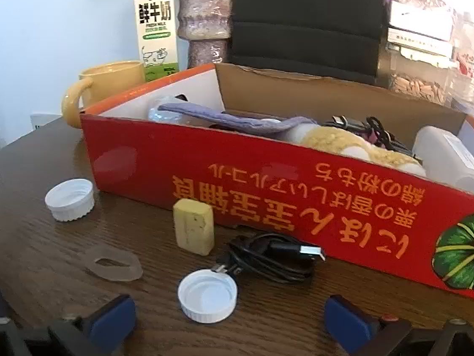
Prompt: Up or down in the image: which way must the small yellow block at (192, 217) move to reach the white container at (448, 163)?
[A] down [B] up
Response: B

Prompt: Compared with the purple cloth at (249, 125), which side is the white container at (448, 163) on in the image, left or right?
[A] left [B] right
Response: B

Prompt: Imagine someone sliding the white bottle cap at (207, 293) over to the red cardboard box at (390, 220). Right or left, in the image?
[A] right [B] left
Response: A

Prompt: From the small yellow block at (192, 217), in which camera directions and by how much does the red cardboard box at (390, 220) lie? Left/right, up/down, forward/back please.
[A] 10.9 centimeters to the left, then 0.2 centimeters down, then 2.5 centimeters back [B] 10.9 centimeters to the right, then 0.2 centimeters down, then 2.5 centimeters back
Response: B

